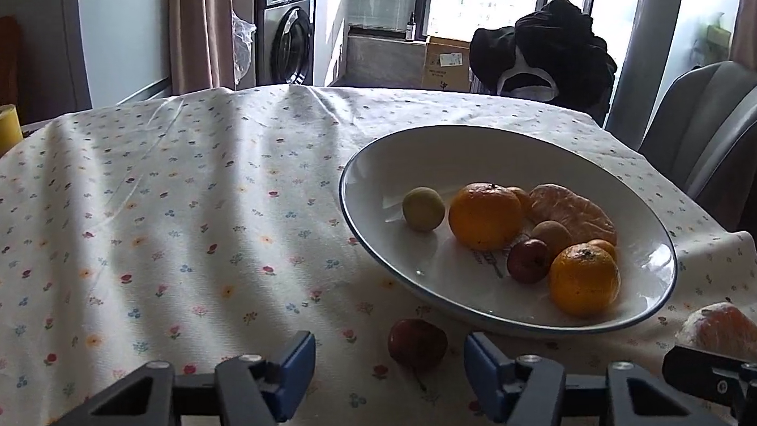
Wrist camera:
<question>Does the yellow-green fruit at x=422, y=208 measure less than 1 cm from side to side?</question>
<answer>no</answer>
<question>Give me the direct distance from the small dark red fruit at x=417, y=343 to the floral tablecloth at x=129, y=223. Reply in plain English.</question>
<answer>It comes to 20.6 cm.</answer>
<question>I need the width of the small dark red fruit at x=417, y=343. Reply in plain English.</question>
<answer>It's about 2.7 cm across.</answer>
<question>Tell me: the yellow-green fruit at x=422, y=208 or the small dark red fruit at x=417, y=343, which is nearer the camera? Reply in plain English.</question>
<answer>The small dark red fruit is nearer.</answer>
<question>Range to the floral tablecloth? Reply in plain English.</question>
<answer>Depth: 24.3 cm.</answer>
